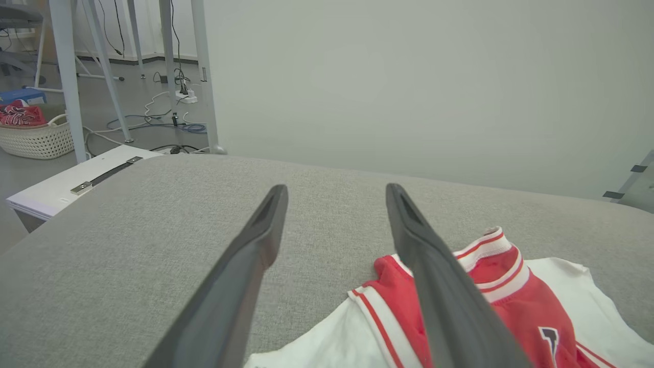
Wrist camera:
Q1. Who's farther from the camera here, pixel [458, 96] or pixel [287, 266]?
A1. I'd go with pixel [458, 96].

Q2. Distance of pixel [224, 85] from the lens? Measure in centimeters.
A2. Around 62.0 cm.

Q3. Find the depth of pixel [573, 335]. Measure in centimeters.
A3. I'd estimate 17.7 cm.

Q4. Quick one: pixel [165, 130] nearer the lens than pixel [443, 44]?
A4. no

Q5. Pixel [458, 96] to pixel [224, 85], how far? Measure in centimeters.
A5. ~56.8 cm

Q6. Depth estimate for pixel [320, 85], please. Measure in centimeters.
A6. 59.7 cm or so.

